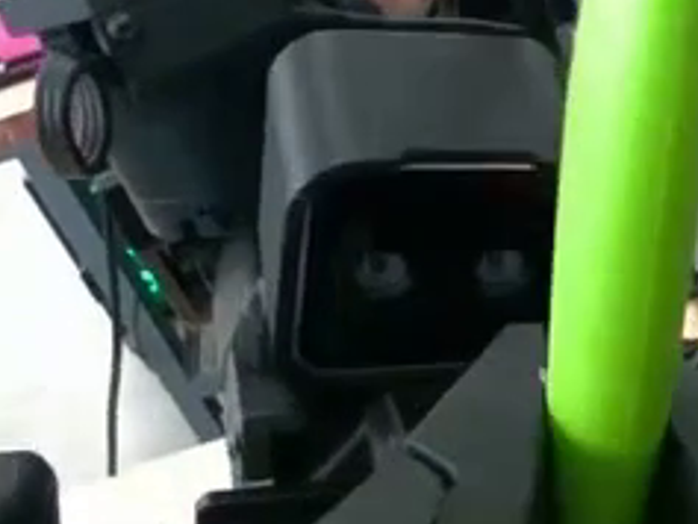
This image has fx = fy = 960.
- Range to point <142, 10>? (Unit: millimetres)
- About 188 millimetres.
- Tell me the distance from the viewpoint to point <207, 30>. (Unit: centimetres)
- About 18.9 centimetres.
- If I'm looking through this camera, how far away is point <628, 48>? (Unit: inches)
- About 2.6 inches.
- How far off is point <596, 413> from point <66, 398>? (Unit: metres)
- About 2.547 metres.
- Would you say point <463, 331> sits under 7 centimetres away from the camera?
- No.
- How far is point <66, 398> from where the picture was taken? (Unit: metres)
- About 2.502 metres.
